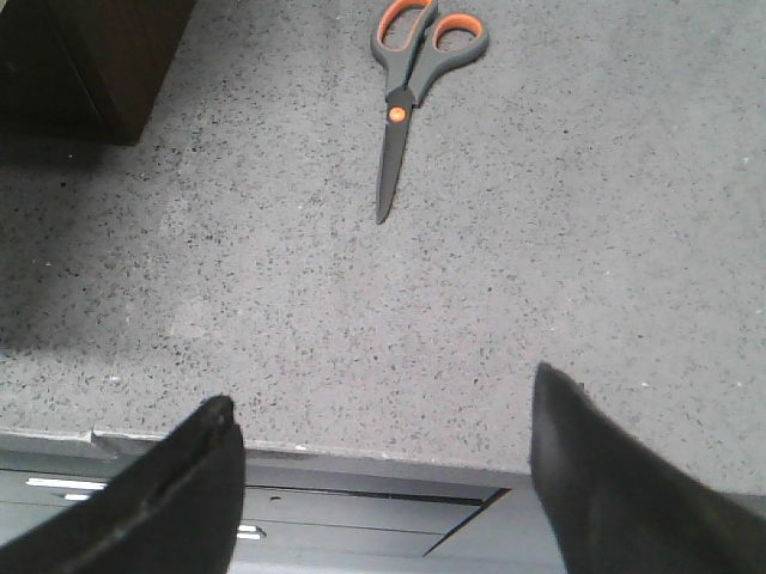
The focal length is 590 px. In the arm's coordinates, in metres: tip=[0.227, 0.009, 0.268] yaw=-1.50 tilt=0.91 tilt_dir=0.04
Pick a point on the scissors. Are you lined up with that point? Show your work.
Scissors: at (419, 62)
Going straight down, the gripper lands at: (385, 545)
Error right in the image ≈ 0.029 m
Error up in the image ≈ 0.290 m
Image right, in the arm's axes = (cos(yaw), sin(yaw)) = (cos(-1.50), sin(-1.50)) = (0.071, -0.997)
Image up, in the arm's axes = (-sin(yaw), cos(yaw)) = (0.997, 0.071)
Move = error right × image right + error up × image up = 0.029 × (0.071, -0.997) + 0.290 × (0.997, 0.071) = (0.291, -0.008) m
Target = tip + move = (0.227, 0.009) + (0.291, -0.008) = (0.518, 0.001) m
Length of the move = √(0.291² + (-0.008)²) = 0.291 m
Lined up (within 0.02 m)? 0.291 ≥ 0.02, so no
